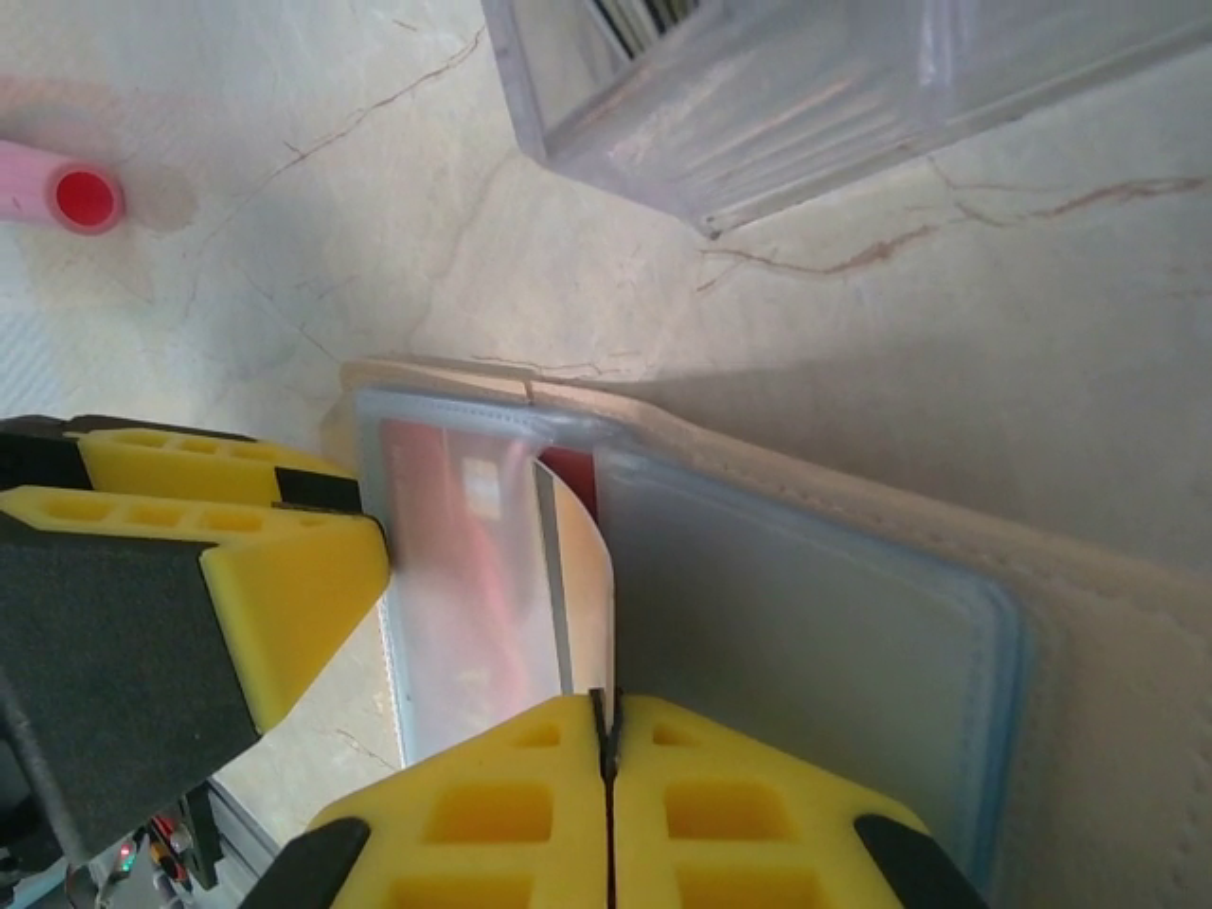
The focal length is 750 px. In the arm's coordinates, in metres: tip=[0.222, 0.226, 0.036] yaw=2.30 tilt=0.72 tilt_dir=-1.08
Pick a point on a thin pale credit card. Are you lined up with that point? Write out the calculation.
Thin pale credit card: pixel (584, 589)
Where the gripper would land if it went straight down: (722, 648)
Offset right in the image: about -0.026 m
Offset up in the image: about 0.002 m
Image right, in the arm's axes = (cos(yaw), sin(yaw)) = (cos(2.30), sin(2.30)) = (-0.666, 0.746)
Image up, in the arm's axes = (-sin(yaw), cos(yaw)) = (-0.746, -0.666)
Move = offset right * image right + offset up * image up = -0.026 * (-0.666, 0.746) + 0.002 * (-0.746, -0.666) = (0.016, -0.021) m
Target = tip + move = (0.222, 0.226) + (0.016, -0.021) = (0.238, 0.205) m
Length of the move = sqrt(0.016^2 + (-0.021)^2) = 0.026 m
Lined up (within 0.02 m)? 0.026 >= 0.02, so no
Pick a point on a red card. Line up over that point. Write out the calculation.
Red card: pixel (464, 550)
Where the gripper would land if it went straight down: (722, 648)
Offset right in the image: about -0.059 m
Offset up in the image: about 0.000 m
Image right, in the arm's axes = (cos(yaw), sin(yaw)) = (cos(2.30), sin(2.30)) = (-0.666, 0.746)
Image up, in the arm's axes = (-sin(yaw), cos(yaw)) = (-0.746, -0.666)
Move = offset right * image right + offset up * image up = -0.059 * (-0.666, 0.746) + 0.000 * (-0.746, -0.666) = (0.039, -0.044) m
Target = tip + move = (0.222, 0.226) + (0.039, -0.044) = (0.261, 0.182) m
Length of the move = sqrt(0.039^2 + (-0.044)^2) = 0.059 m
Already lined up (within 0.02 m)? 0.059 >= 0.02, so no
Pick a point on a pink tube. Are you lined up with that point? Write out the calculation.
Pink tube: pixel (57, 190)
Where the gripper would land if it went straight down: (722, 648)
Offset right in the image: about -0.220 m
Offset up in the image: about 0.075 m
Image right, in the arm's axes = (cos(yaw), sin(yaw)) = (cos(2.30), sin(2.30)) = (-0.666, 0.746)
Image up, in the arm's axes = (-sin(yaw), cos(yaw)) = (-0.746, -0.666)
Move = offset right * image right + offset up * image up = -0.220 * (-0.666, 0.746) + 0.075 * (-0.746, -0.666) = (0.091, -0.214) m
Target = tip + move = (0.222, 0.226) + (0.091, -0.214) = (0.313, 0.012) m
Length of the move = sqrt(0.091^2 + (-0.214)^2) = 0.233 m
Lined up (within 0.02 m)? 0.233 >= 0.02, so no
